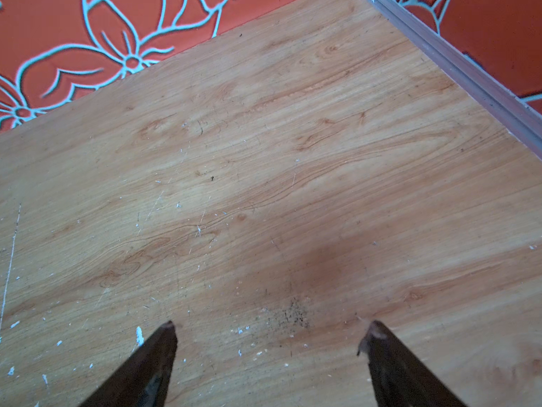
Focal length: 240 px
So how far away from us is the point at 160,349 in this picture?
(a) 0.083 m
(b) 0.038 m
a
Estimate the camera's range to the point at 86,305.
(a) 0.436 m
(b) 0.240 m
b
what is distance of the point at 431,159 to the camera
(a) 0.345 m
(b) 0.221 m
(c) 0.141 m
b
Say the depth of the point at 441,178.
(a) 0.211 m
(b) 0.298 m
a
